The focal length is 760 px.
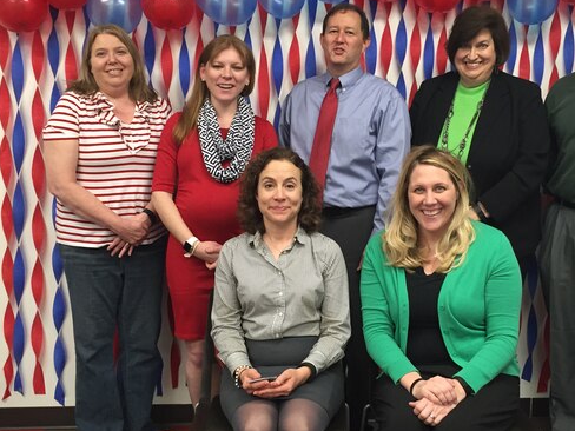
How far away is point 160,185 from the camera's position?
266 cm

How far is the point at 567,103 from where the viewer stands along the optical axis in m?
2.73

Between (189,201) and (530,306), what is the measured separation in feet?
5.02

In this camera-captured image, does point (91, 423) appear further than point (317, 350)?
Yes

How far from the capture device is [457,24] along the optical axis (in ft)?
8.85

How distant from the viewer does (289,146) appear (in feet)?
9.47

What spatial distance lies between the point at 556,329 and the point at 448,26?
4.14 feet

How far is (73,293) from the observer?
9.31ft

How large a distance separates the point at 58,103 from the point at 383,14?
1289mm

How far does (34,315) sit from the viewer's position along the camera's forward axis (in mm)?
3227

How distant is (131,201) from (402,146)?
38.6 inches

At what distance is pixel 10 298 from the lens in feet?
10.5

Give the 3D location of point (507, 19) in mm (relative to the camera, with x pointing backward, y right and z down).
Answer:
(-3034, 882, -788)

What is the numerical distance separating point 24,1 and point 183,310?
4.16ft

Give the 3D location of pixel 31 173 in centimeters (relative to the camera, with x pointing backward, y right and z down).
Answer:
(-313, -103, -17)

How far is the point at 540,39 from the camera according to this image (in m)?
3.04

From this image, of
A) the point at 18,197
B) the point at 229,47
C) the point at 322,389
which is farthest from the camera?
the point at 18,197

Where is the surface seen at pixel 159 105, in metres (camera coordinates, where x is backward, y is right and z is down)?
(-2.85, -0.47, -0.41)

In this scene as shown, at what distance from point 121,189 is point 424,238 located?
1.11 m

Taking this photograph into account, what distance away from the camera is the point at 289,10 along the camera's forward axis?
2.89 m

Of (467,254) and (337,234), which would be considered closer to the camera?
(467,254)

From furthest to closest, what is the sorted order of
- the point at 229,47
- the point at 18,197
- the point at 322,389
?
the point at 18,197, the point at 229,47, the point at 322,389

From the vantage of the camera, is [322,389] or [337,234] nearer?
[322,389]
